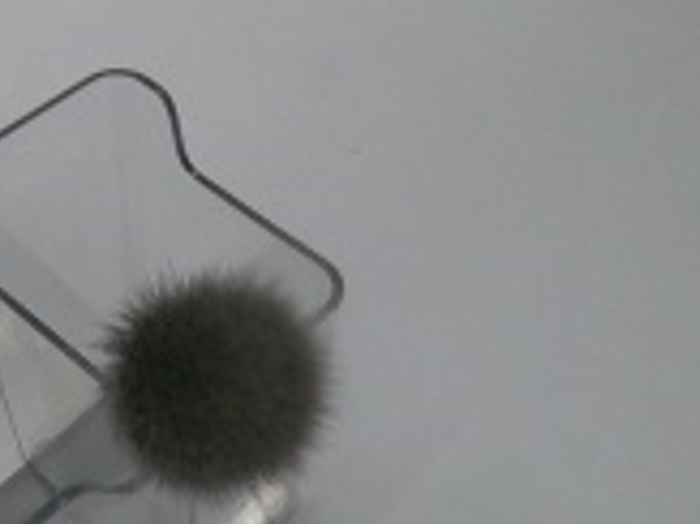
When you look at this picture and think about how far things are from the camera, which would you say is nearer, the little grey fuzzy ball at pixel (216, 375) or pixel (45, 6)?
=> the little grey fuzzy ball at pixel (216, 375)
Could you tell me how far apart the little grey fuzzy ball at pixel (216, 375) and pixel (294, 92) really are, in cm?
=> approx. 24 cm
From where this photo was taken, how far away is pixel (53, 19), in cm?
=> approx. 34 cm
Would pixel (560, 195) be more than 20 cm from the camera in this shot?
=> yes
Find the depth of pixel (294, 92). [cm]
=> approx. 33 cm
